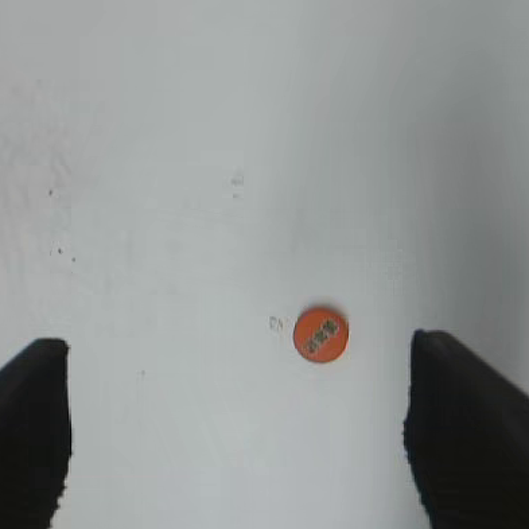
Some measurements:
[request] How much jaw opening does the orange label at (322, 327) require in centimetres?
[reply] approx. 2.8 cm
